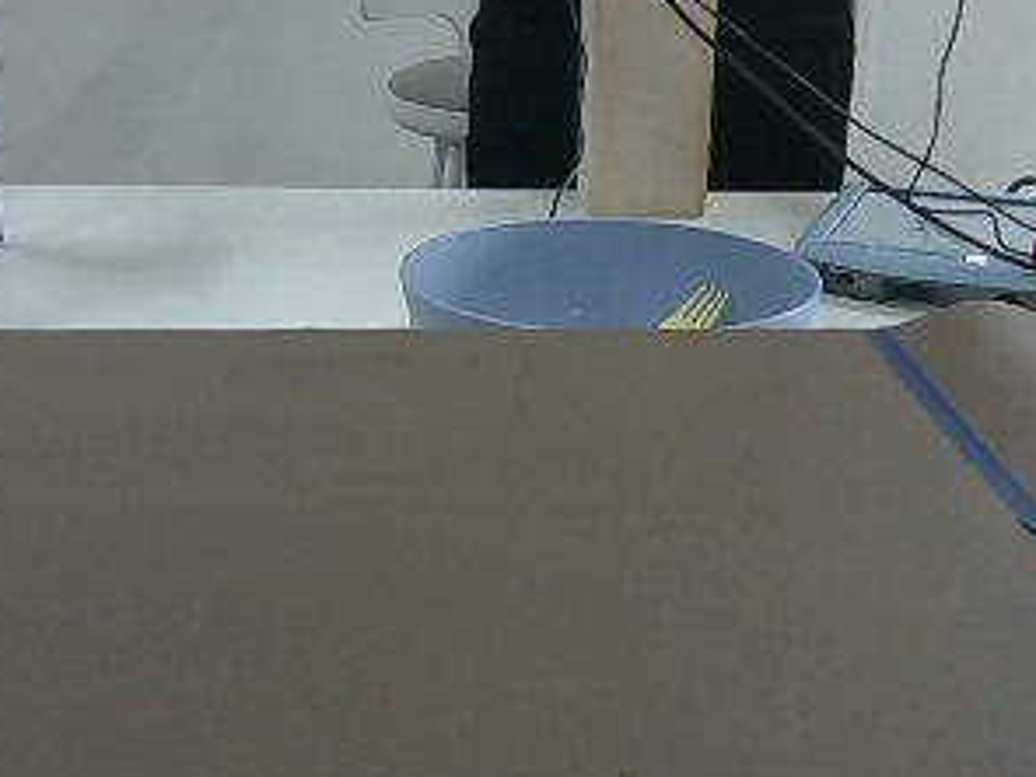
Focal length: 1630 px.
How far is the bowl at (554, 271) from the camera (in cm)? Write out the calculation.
True size ≈ 19.7 cm
Opposite edges: (400, 273), (813, 273)
Size in the image = 813 - 400 = 413 px
Depth = focal length · true size / size in the image = 1630 · 19.7 / 413 = 77.8 cm
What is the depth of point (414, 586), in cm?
44.5
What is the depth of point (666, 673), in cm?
40.6
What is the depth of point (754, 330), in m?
0.665
